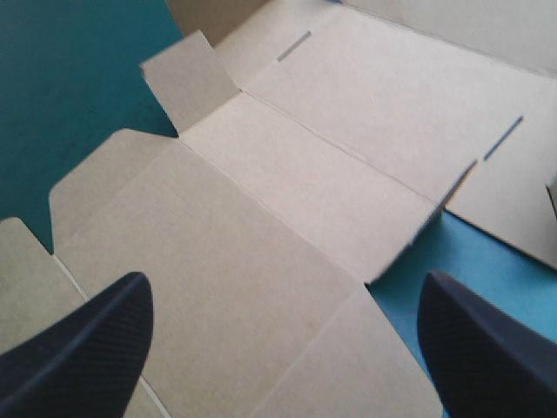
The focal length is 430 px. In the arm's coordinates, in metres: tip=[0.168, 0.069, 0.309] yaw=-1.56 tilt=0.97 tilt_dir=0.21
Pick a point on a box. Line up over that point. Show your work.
Box: at (305, 200)
Spot straight below the gripper: (364, 404)
Gap right in the image ~ -0.038 m
Gap up in the image ~ 0.173 m
Image right, in the arm's axes = (cos(yaw), sin(yaw)) = (cos(-1.56), sin(-1.56)) = (0.011, -1.000)
Image up, in the arm's axes = (-sin(yaw), cos(yaw)) = (1.000, 0.011)
Move = gap right * image right + gap up * image up = -0.038 * (0.011, -1.000) + 0.173 * (1.000, 0.011) = (0.173, 0.040) m
Target = tip + move = (0.168, 0.069) + (0.173, 0.040) = (0.341, 0.109) m
Distance to move = sqrt(0.173**2 + 0.040**2) = 0.178 m
Lined up before moving (within 0.02 m)? 0.178 >= 0.02, so no
